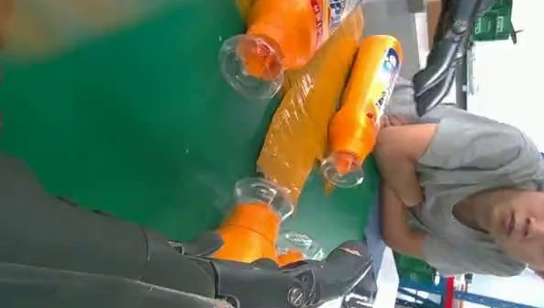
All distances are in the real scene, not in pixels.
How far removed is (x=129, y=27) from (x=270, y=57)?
13.5 cm

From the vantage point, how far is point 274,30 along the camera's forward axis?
368 millimetres

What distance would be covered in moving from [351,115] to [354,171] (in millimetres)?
81

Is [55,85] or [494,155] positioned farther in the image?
[494,155]

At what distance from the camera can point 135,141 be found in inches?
10.99

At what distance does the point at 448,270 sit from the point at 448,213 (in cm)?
16.6

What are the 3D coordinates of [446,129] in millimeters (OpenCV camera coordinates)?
(335, -47, 762)

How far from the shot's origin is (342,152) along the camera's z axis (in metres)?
0.56

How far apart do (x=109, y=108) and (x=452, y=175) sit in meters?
0.69

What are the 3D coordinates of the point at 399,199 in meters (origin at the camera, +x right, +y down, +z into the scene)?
(0.287, 0.102, 0.892)

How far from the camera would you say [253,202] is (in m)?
0.37

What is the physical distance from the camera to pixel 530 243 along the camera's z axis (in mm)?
634

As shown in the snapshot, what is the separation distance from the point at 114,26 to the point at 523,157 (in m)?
0.71

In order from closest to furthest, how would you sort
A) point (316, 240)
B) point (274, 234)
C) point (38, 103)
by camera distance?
point (38, 103), point (274, 234), point (316, 240)

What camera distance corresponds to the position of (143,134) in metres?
0.29

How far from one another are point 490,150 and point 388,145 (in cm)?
18.8

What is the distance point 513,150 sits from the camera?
70.4cm

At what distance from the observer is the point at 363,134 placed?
568 millimetres

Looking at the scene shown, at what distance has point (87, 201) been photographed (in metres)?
0.25

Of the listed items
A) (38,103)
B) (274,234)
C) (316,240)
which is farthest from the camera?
(316,240)

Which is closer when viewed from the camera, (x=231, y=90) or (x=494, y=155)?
(x=231, y=90)

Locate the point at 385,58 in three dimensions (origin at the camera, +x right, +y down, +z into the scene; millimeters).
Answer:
(182, -154, 637)

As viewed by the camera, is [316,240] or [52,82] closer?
[52,82]
